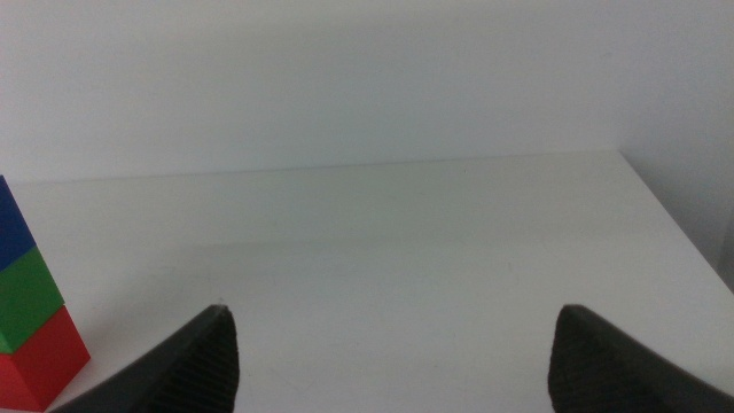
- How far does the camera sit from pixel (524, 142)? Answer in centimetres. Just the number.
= 62.7
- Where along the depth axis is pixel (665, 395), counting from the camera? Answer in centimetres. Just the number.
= 7.9
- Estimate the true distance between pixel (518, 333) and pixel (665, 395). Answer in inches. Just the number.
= 12.0
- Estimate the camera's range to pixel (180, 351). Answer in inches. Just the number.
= 3.6
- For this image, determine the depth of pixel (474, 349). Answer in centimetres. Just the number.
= 36.1
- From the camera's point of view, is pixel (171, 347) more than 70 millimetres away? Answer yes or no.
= Yes.
